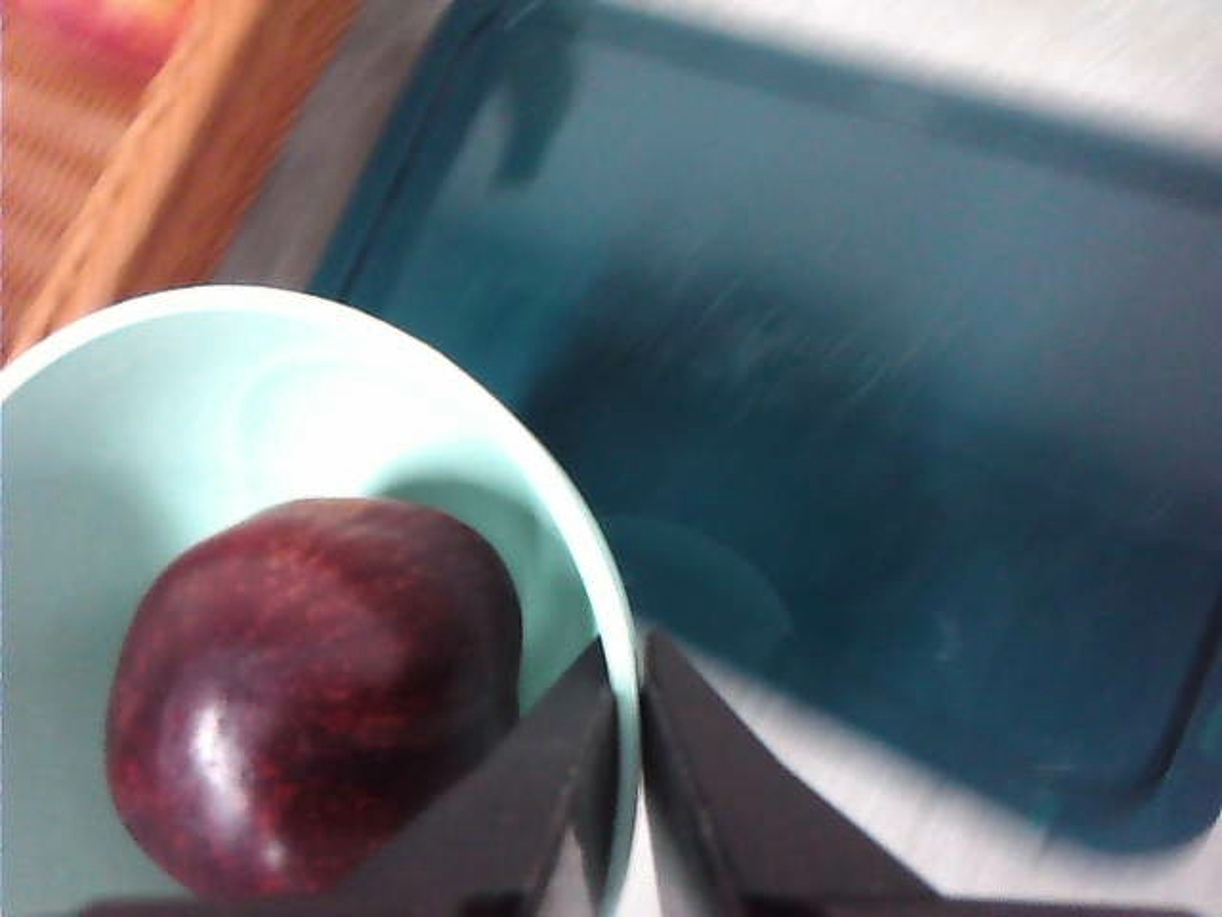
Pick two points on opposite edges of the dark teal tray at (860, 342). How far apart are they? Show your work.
Physical size ≈ 15.9 cm
Opposite edges: (737, 661), (890, 82)
Size in pixels = √((890 − 737)² + (661 − 82)²) = 599 px
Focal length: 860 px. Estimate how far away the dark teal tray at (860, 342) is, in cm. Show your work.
Depth = focal length × physical size ÷ size in pixels = 860 × 15.9 ÷ 599 = 22.8 cm
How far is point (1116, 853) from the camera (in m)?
0.187
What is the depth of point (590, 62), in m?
0.259
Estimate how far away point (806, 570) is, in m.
0.215
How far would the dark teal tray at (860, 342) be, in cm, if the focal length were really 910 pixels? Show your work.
Depth = focal length × physical size ÷ size in pixels = 910 × 15.9 ÷ 599 = 24.2 cm
